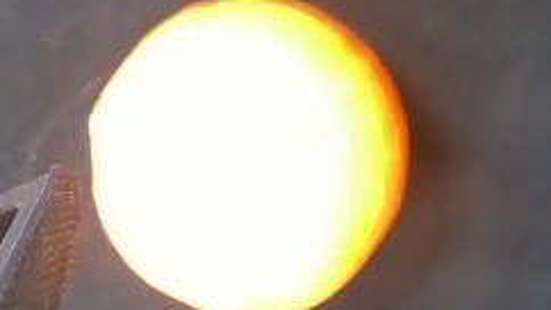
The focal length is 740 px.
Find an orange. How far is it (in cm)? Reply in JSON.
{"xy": [247, 153], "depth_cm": 15.5}
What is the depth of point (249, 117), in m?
0.15
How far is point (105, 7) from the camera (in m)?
0.20
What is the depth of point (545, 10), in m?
0.17
